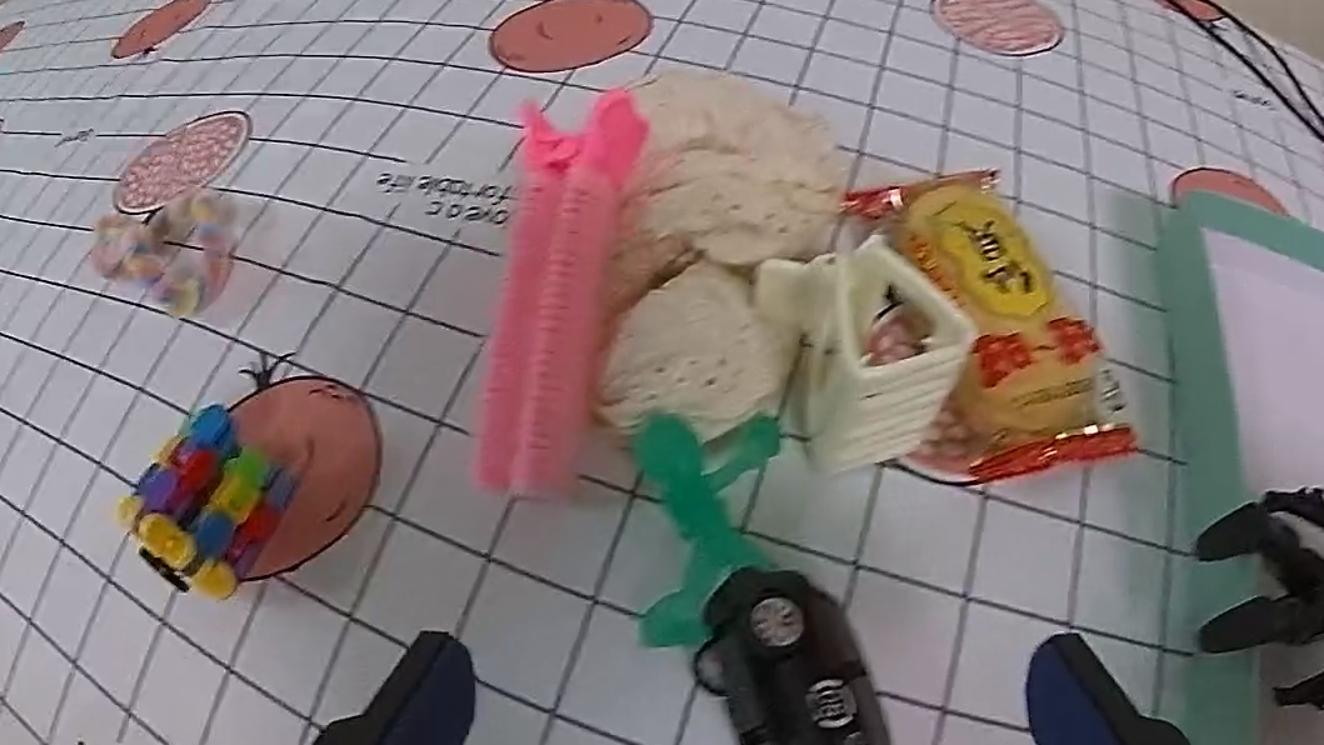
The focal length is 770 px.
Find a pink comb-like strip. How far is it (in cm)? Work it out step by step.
Location: (556, 301)
Endpoints: (503, 281), (610, 298)
Apparent span = √((610 - 503)² + (298 - 281)²) = 108 px
True span ≈ 2.6 cm
Distance from the camera = focal length · true span / apparent span = 770 · 2.6 / 108 = 18.5 cm
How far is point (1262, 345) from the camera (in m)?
0.225
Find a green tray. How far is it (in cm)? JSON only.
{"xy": [1207, 451], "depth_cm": 18.9}
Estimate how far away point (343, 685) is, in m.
0.164
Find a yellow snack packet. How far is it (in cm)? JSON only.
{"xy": [1019, 339], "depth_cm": 18.9}
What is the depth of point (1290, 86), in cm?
32.1
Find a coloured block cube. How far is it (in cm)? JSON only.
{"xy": [209, 501], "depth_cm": 15.4}
